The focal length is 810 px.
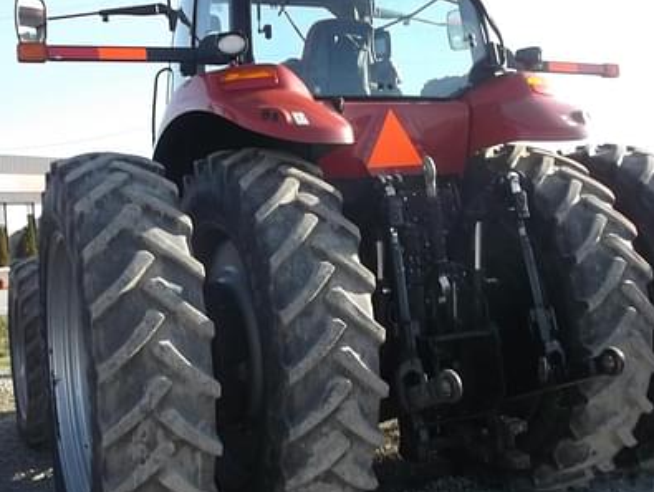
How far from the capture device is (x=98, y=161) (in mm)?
3117

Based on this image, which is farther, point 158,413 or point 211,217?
point 211,217

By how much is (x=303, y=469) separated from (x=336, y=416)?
21cm

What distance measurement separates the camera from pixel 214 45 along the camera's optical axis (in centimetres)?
356

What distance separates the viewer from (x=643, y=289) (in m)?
3.26

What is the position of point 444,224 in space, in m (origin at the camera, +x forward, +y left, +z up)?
(3.52, -0.51, 0.09)

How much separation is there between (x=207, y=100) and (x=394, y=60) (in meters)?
1.19

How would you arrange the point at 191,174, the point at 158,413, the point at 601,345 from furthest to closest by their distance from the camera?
the point at 191,174 → the point at 601,345 → the point at 158,413

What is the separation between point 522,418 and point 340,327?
126 centimetres

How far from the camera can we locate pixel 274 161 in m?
3.12

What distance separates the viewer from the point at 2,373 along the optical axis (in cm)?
865

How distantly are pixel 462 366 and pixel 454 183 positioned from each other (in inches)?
35.0

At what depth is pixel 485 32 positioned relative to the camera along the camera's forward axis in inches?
164

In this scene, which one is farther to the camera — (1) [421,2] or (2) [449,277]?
(1) [421,2]

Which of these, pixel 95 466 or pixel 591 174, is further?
pixel 591 174

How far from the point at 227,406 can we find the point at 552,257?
144 cm

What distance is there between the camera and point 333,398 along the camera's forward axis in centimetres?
269

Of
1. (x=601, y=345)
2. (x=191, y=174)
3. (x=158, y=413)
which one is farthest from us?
(x=191, y=174)

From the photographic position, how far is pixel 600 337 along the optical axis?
3128 millimetres

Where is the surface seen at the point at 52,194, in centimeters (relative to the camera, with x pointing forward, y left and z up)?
(334, 115, 21)

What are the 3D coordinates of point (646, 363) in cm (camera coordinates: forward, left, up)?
(318, -124, -46)

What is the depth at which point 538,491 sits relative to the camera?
345cm

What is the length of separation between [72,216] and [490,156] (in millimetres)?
1868
